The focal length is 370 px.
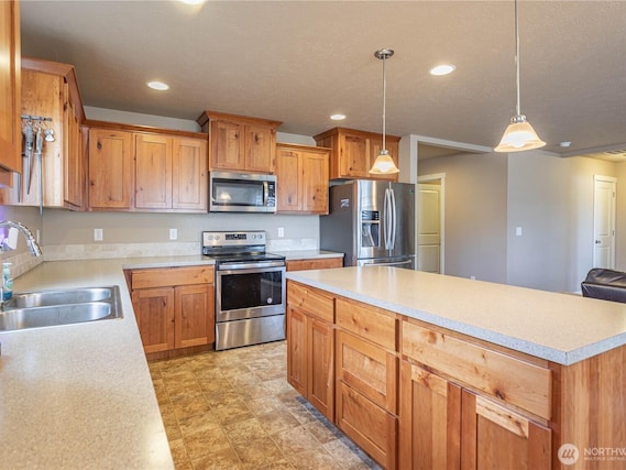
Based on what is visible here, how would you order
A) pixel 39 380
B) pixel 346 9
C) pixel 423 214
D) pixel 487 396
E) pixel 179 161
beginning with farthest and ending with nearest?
pixel 423 214 → pixel 179 161 → pixel 346 9 → pixel 487 396 → pixel 39 380

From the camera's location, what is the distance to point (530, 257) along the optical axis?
5.67 meters

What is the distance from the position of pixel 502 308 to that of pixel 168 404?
2141 millimetres

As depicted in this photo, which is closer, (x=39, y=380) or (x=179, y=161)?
(x=39, y=380)

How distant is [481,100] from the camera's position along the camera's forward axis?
3.31 m

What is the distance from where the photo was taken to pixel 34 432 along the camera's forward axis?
2.14 feet

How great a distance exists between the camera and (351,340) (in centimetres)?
190

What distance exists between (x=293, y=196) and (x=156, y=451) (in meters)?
3.66

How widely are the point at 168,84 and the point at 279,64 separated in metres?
0.96

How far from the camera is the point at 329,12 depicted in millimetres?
1956

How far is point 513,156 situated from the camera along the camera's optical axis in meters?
5.37

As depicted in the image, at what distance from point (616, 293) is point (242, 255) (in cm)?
294

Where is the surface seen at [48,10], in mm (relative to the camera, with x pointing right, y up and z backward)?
(-1353, 1149, -1889)

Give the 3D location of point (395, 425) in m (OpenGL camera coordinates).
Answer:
(0.35, -0.82, -1.62)

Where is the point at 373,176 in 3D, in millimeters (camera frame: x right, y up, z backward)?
(729, 706, -4532)

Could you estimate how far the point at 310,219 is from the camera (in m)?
4.65

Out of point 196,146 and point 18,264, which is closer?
point 18,264

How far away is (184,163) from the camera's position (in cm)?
362

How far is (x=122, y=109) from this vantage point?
3544 mm

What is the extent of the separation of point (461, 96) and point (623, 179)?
19.0 feet

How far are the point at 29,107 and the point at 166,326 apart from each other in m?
1.97

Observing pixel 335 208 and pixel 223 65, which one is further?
pixel 335 208

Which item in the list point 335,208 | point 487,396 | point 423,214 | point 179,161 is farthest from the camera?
point 423,214
